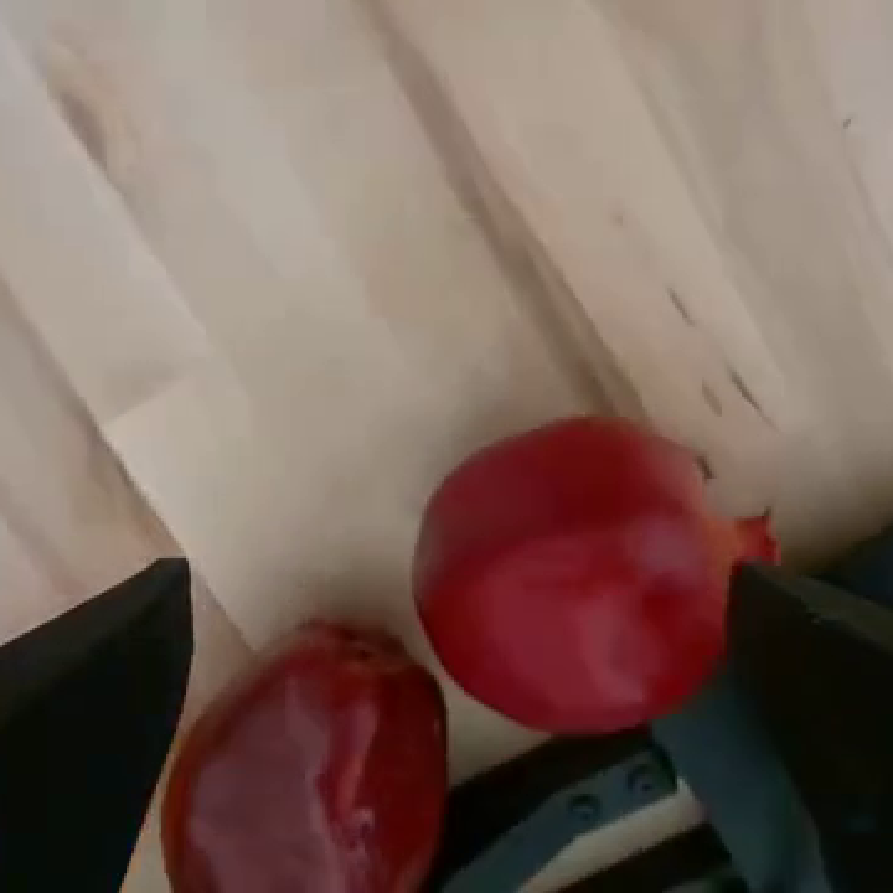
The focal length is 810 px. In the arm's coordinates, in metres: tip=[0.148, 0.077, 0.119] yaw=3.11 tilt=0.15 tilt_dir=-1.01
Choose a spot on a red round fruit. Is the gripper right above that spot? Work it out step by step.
Red round fruit: at (586, 576)
Where the gripper would land: (472, 410)
Error right in the picture ≈ 0.025 m
Error up in the picture ≈ -0.021 m
Picture right, in the arm's axes = (cos(yaw), sin(yaw)) = (cos(3.11), sin(3.11)) = (-1.000, 0.032)
Picture up, in the arm's axes = (-sin(yaw), cos(yaw)) = (-0.032, -1.000)
Move = error right × picture right + error up × picture up = 0.025 × (-1.000, 0.032) + (-0.021) × (-0.032, -1.000) = (-0.024, 0.022) m
Target = tip + move = (0.148, 0.077) + (-0.024, 0.022) = (0.124, 0.099) m
Length of the move = √((-0.024)² + 0.022²) = 0.033 m
Lined up (within 0.02 m)? 0.033 ≥ 0.02, so no
